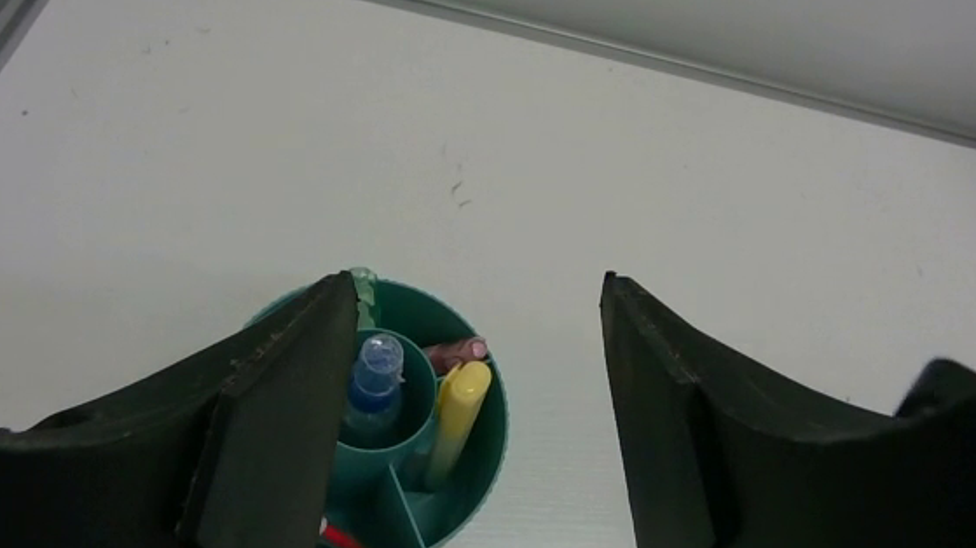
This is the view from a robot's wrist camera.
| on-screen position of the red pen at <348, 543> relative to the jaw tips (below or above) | below |
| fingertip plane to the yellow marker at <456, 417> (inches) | 1.9 |
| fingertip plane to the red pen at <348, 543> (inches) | 0.3 |
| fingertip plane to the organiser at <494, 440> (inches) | 2.2 |
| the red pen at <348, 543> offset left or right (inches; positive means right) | -2.9 |
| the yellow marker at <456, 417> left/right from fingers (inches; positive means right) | -0.7 |
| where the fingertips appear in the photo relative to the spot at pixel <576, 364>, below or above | above |
